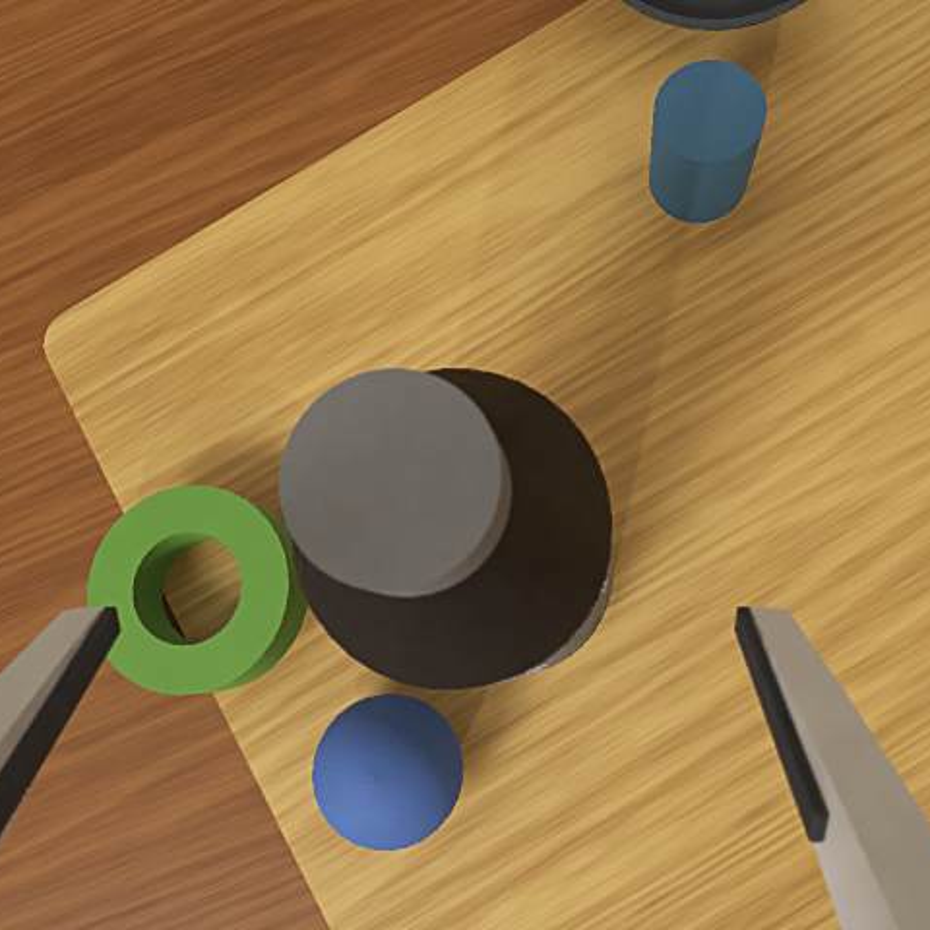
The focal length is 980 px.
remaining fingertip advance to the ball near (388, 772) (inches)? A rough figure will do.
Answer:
3 inches
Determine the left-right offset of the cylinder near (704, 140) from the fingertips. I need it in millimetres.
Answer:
64 millimetres right
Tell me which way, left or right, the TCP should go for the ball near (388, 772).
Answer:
Left
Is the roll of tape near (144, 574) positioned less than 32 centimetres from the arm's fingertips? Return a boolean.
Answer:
True
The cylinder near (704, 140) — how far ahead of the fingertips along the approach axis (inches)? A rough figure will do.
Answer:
7 inches
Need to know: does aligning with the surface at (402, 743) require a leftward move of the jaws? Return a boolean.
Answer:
True
